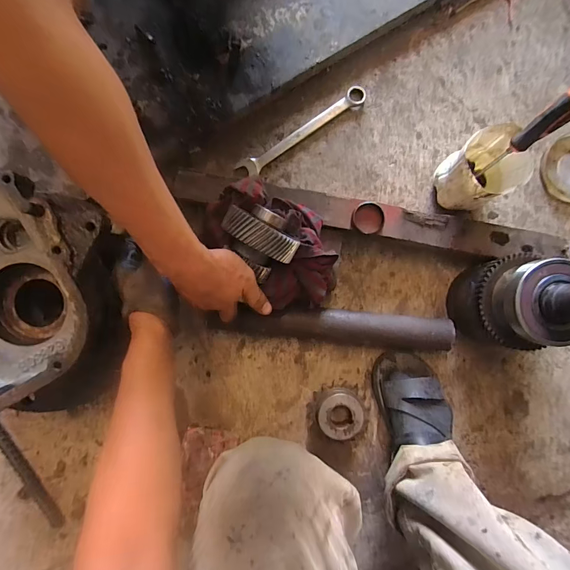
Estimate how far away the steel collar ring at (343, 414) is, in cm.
56.9
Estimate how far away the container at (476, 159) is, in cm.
53.5
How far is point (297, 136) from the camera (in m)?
0.581
